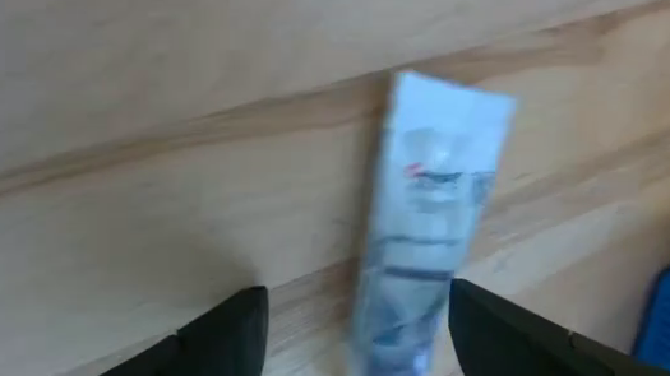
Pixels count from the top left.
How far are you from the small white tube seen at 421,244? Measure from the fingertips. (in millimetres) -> 24mm.
